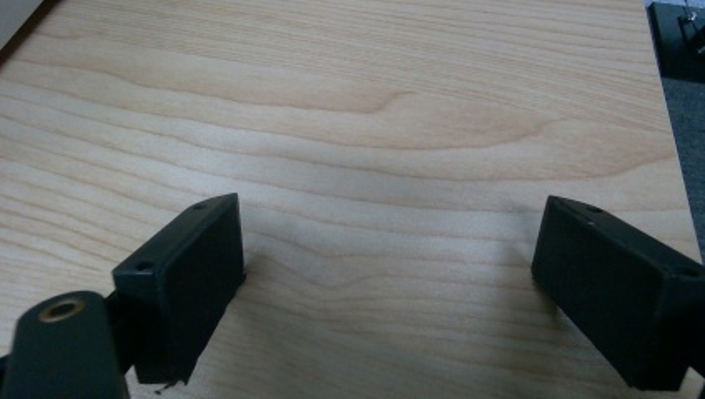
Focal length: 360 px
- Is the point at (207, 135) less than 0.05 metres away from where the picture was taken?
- no
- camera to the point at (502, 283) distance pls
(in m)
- 0.098 metres
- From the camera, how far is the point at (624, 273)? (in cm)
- 6.4 centimetres
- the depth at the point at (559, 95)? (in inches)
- 5.1 inches
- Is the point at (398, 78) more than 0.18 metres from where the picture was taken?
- no
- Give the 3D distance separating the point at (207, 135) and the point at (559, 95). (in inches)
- 4.9 inches
